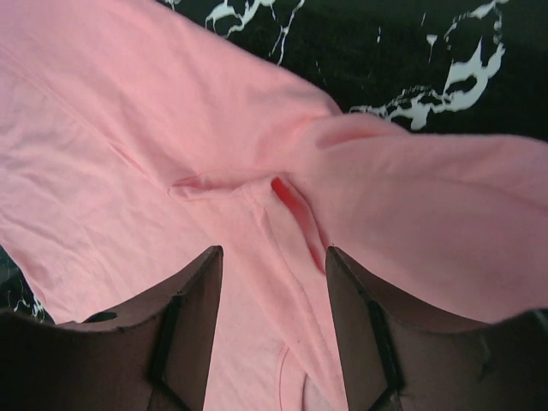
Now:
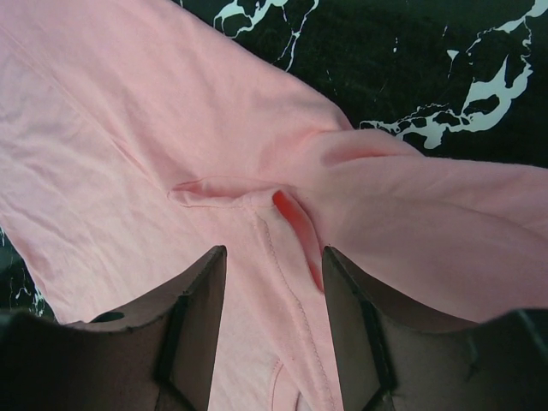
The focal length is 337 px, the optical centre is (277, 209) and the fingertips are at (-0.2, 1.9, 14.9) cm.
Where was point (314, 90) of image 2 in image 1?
[305, 80]
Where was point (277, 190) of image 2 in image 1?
[275, 177]
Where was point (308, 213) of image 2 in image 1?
[305, 197]
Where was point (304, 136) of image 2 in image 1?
[298, 124]
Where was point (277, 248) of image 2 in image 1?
[277, 234]
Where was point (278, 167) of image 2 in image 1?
[275, 155]
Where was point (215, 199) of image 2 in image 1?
[215, 191]
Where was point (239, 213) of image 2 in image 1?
[239, 203]
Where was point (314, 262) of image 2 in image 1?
[314, 244]
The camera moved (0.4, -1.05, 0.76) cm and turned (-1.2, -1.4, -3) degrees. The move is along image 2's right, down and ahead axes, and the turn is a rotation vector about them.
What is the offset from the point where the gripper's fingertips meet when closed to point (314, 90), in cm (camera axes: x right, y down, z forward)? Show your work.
In image 1: (305, 80)
Lens distortion: small
Without the rotation = (305, 80) rotated by (1.2, 1.4, 3) degrees = (321, 73)
Disparity in y = 73 - 90 = -17 px
Pixels from centre = 73 - 209 = -136 px
Depth = (focal length * move down - pixels from centre * move ahead) / disparity = (337 * (-1.05) - (-136) * 0.76) / (-17) = (-353.85 - (-103.36)) / (-17) = -250.49 / (-17) = 14.7 cm
Right of the camera = (x - centre x) * depth / focal length = (314 - 277) * 14.7 / 337 = 1.6 cm
Down from the camera = (y - centre y) * depth / focal length = (90 - 209) * 14.7 / 337 = -5.2 cm
From the fingertips = (right, down, depth) - fingertips = (1.6, -5.2, 14.7) - (-0.2, 1.9, 14.9) = (1.8, -7.1, -0.2) cm
Between the fingers? no
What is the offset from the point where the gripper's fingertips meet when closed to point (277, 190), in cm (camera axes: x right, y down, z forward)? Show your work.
In image 1: (275, 177)
Lens distortion: small
Without the rotation = (275, 177) rotated by (1.2, 1.4, 3) degrees = (285, 170)
Disparity in y = 170 - 190 = -20 px
Pixels from centre = 170 - 209 = -39 px
Depth = (focal length * move down - pixels from centre * move ahead) / disparity = (337 * (-1.05) - (-39) * 0.76) / (-20) = (-353.85 - (-29.64)) / (-20) = -324.21 / (-20) = 16.2 cm
Right of the camera = (x - centre x) * depth / focal length = (277 - 277) * 16.2 / 337 = 0.0 cm
Down from the camera = (y - centre y) * depth / focal length = (190 - 209) * 16.2 / 337 = -0.9 cm
From the fingertips = (right, down, depth) - fingertips = (0.0, -0.9, 16.2) - (-0.2, 1.9, 14.9) = (0.2, -2.8, 1.3) cm
Between the fingers? no
